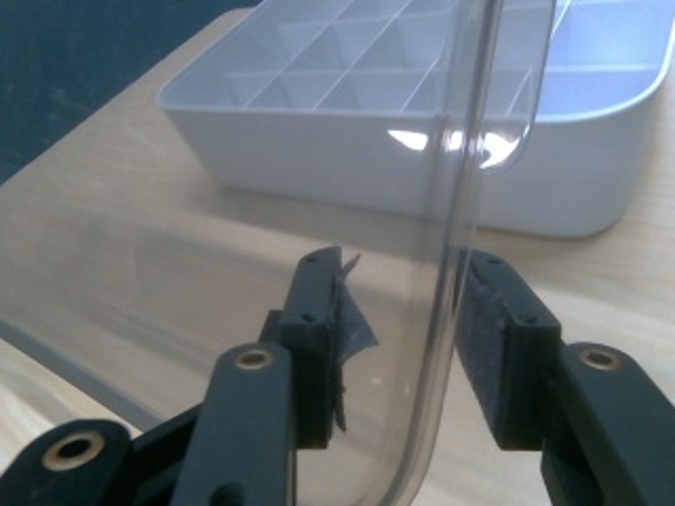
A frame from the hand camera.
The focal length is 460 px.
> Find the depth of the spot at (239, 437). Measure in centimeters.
approx. 5.5 cm
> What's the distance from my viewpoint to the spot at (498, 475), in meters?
approx. 0.179 m
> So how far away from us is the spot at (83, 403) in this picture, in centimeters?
approx. 28.1 cm
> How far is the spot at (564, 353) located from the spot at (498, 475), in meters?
approx. 0.134 m
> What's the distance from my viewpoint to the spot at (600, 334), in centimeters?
approx. 19.6 cm
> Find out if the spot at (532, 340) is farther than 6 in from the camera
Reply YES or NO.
NO
